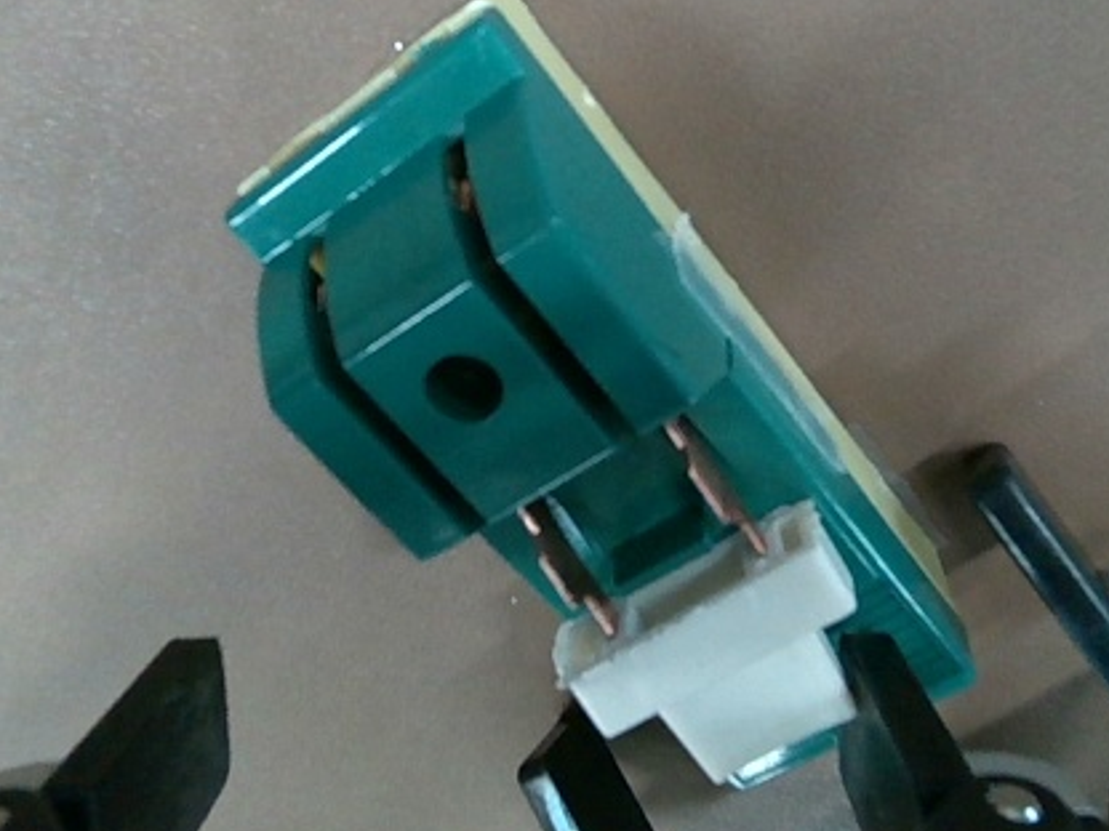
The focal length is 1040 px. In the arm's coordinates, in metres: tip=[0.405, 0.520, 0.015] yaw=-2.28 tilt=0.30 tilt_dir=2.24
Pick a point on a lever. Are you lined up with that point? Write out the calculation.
Lever: at (713, 659)
Going straight down, the gripper lands at: (539, 584)
Gap right in the image ~ 0.026 m
Gap up in the image ~ 0.024 m (as if seen from straight overhead; perspective puts the point's pixel below the landing spot)
Image right, in the arm's axes = (cos(yaw), sin(yaw)) = (cos(-2.28), sin(-2.28)) = (-0.651, -0.759)
Image up, in the arm's axes = (-sin(yaw), cos(yaw)) = (0.759, -0.651)
Move = gap right * image right + gap up * image up = 0.026 * (-0.651, -0.759) + 0.024 * (0.759, -0.651) = (0.001, -0.035) m
Target = tip + move = (0.405, 0.520) + (0.001, -0.035) = (0.406, 0.485) m
Distance to move = sqrt(0.001**2 + (-0.035)**2) = 0.035 m
Lined up (within 0.02 m)? 0.035 >= 0.02, so no
